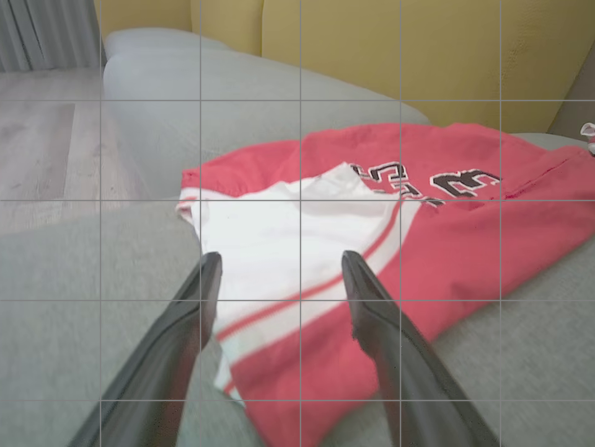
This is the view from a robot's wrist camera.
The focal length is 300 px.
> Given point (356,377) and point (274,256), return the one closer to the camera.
Point (356,377).
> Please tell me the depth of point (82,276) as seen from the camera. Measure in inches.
6.3 in.
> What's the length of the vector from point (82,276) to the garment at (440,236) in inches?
8.0 in.
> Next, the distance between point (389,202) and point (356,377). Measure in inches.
4.5 in.
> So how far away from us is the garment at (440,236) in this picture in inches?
7.0 in.
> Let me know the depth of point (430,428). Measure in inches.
2.1 in.
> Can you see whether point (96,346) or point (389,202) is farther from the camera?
Point (389,202).
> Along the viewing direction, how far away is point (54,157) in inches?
43.0 in.
